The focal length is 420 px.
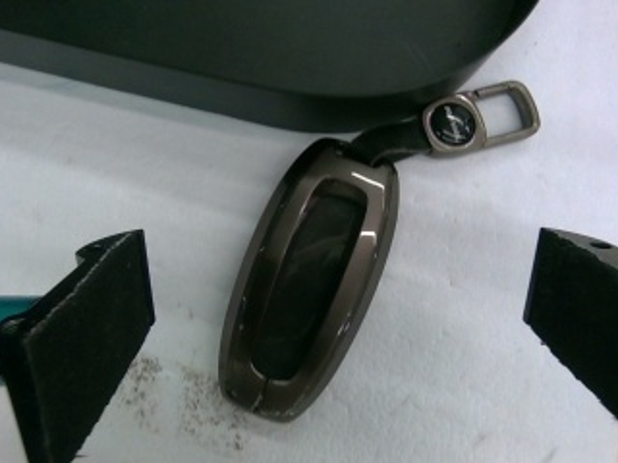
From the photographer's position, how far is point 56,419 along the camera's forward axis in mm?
60

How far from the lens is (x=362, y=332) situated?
14.3 centimetres

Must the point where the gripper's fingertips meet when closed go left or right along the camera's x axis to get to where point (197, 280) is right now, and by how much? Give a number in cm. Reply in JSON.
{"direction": "left", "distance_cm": 4.2}

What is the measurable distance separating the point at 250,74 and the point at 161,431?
12.5cm

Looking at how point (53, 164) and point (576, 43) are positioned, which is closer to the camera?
point (53, 164)

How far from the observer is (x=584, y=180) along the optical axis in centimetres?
15.6

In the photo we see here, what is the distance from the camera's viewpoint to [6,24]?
5.77 inches

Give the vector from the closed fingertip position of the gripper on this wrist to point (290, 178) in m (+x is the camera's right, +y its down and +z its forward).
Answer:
(-0.010, -0.023, 0.022)

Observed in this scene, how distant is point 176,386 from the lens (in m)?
0.14

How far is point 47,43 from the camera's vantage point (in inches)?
4.81

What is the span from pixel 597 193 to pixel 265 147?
12.2 cm

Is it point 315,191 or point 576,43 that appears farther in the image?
point 576,43

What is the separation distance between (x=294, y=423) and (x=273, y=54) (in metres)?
0.13

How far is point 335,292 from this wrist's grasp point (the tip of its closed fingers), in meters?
0.02

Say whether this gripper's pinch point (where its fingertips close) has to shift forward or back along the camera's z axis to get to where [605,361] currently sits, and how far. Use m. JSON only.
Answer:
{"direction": "back", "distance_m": 0.035}

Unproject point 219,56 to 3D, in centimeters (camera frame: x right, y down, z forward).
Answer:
(-3.2, -6.3, 14.9)

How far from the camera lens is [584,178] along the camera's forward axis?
0.16m

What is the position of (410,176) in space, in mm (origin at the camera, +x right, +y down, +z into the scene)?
(36, -20, 151)

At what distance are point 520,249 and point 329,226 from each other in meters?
0.07

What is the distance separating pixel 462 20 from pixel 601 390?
13.3 cm

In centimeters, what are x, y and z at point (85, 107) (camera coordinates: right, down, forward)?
(-7.9, -4.4, 14.5)

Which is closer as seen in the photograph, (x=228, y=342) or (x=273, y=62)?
(x=228, y=342)

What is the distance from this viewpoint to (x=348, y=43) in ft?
0.50

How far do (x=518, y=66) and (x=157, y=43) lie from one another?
0.13 metres

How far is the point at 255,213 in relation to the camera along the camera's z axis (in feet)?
0.48
